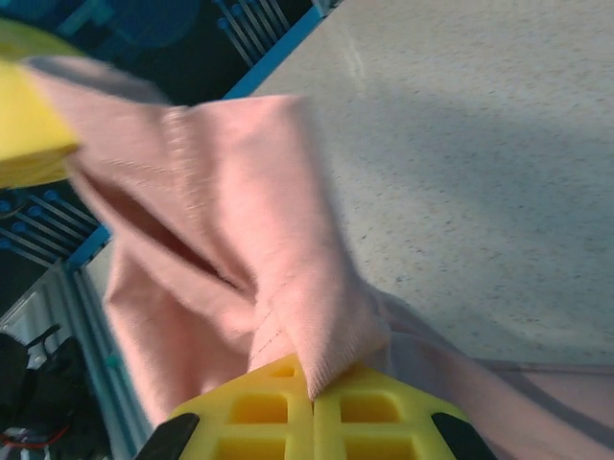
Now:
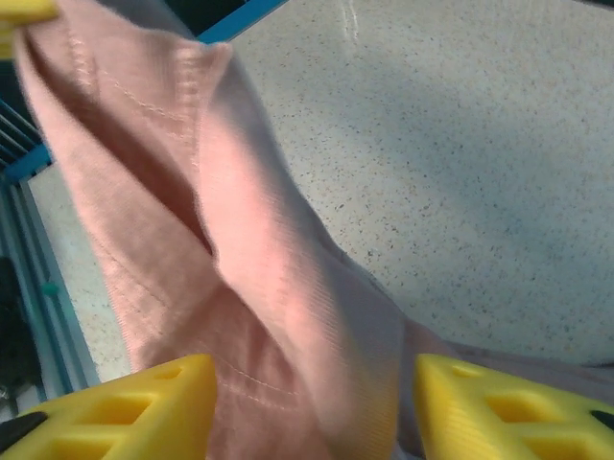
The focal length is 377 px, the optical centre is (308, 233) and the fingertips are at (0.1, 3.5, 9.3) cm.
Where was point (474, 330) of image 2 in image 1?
[521, 342]
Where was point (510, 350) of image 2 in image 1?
[566, 359]
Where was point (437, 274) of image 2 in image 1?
[472, 289]
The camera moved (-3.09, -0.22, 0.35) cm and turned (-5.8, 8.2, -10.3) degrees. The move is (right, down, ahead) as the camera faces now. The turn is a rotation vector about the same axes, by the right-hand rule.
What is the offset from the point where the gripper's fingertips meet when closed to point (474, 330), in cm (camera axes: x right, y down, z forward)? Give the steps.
Same point in image 1: (521, 342)
Lens distortion: small
Corrected for the turn = (521, 342) rotated by (5.8, -8.2, 10.3) degrees = (433, 325)
Disparity in x = 433 − 474 = -41 px
Pixels from centre = 433 − 308 = 125 px
Depth = (focal length × move right − pixels from centre × move ahead) / disparity = (377 × (-3.09) − 125 × 0.35) / (-41) = (-1164.93 − 43.75) / (-41) = -1208.68 / (-41) = 29.5 cm
Right of the camera = (x − centre x) × depth / focal length = (474 − 308) × 29.5 / 377 = 13.0 cm
Down from the camera = (y − centre y) × depth / focal length = (330 − 233) × 29.5 / 377 = 7.6 cm
From the fingertips = (right, down, depth) − fingertips = (13.0, 7.6, 29.5) − (0.1, 3.5, 9.3) = (12.9, 4.1, 20.2) cm
If I closed now, would that point be between the fingertips? no
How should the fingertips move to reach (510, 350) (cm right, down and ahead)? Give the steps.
Same point in image 1: (566, 359)
Lens distortion: small
Corrected for the turn = (566, 359) rotated by (5.8, -8.2, 10.3) degrees = (467, 345)
Disparity in x = 467 − 510 = -43 px
Pixels from centre = 467 − 308 = 159 px
Depth = (focal length × move right − pixels from centre × move ahead) / disparity = (377 × (-3.09) − 159 × 0.35) / (-43) = (-1164.93 − 55.65) / (-43) = -1220.58 / (-43) = 28.4 cm
Right of the camera ≈ 15.4 cm
Down from the camera ≈ 8.9 cm
From the fingertips = (right, down, depth) − fingertips = (15.4, 8.9, 28.4) − (0.1, 3.5, 9.3) = (15.3, 5.4, 19.1) cm
If I closed now, would that point be between the fingertips? no
